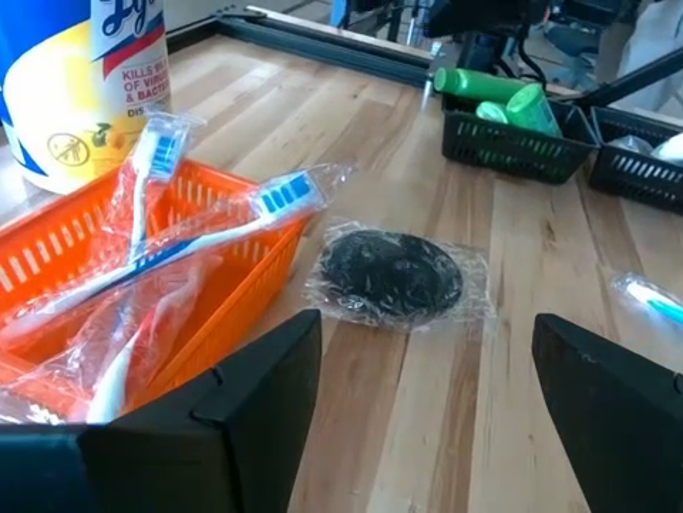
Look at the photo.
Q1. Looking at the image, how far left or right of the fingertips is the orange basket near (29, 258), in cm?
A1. 18.3 cm to the left.

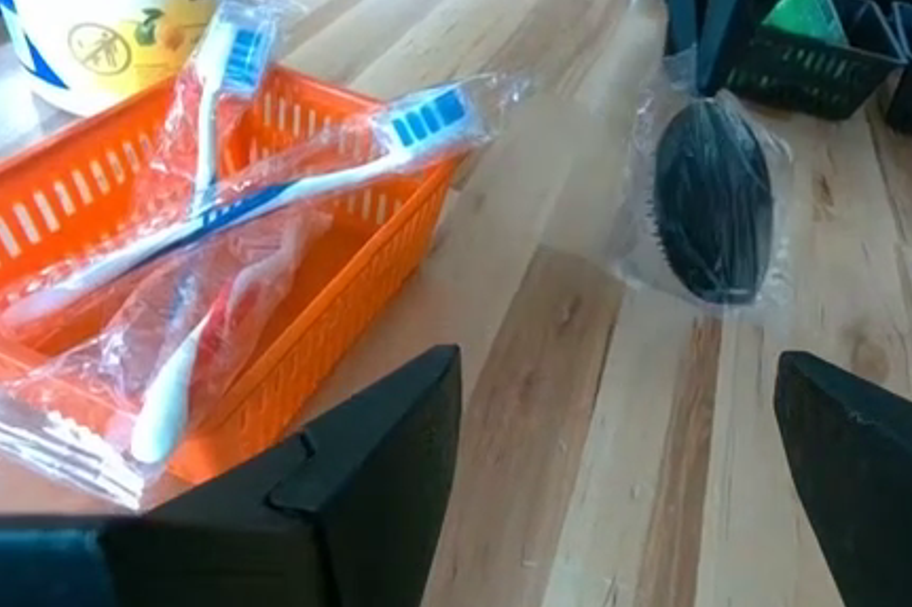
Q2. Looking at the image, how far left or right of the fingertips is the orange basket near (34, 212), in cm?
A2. 17.6 cm to the left.

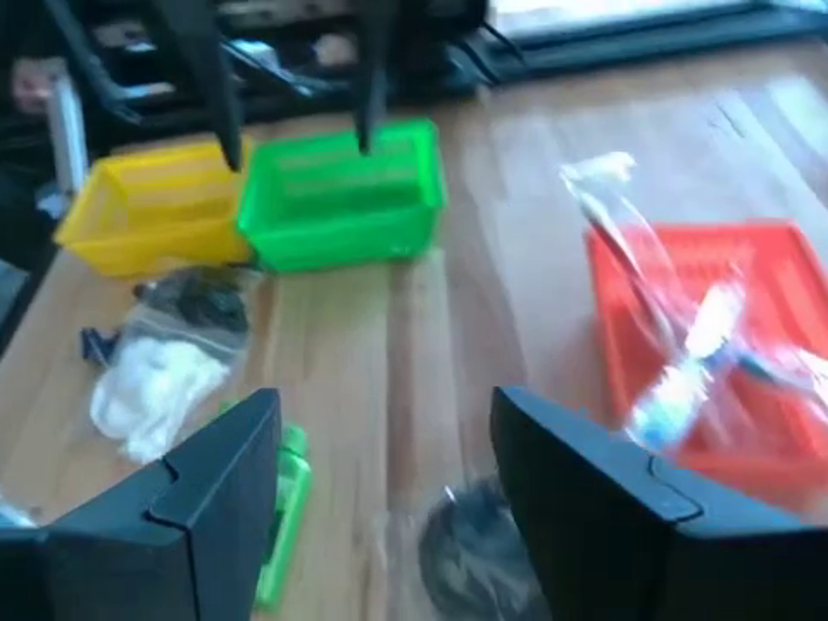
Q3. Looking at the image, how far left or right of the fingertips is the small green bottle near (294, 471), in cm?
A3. 3.8 cm to the left.

